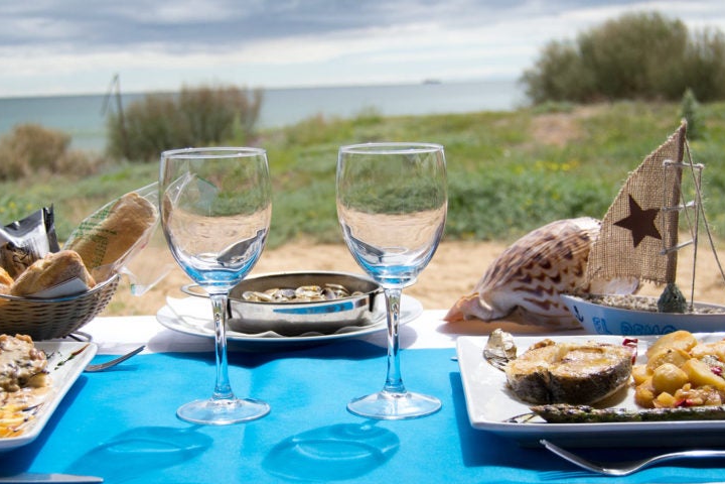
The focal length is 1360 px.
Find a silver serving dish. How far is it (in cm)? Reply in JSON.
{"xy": [304, 310], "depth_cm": 121.2}
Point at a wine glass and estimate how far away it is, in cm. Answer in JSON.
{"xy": [216, 246], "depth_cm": 101.4}
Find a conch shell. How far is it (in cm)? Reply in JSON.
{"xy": [539, 277], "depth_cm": 129.1}
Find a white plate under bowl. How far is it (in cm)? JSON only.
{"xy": [203, 324], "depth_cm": 128.2}
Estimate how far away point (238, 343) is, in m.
1.236
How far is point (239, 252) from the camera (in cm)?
101.9
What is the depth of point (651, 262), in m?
1.195
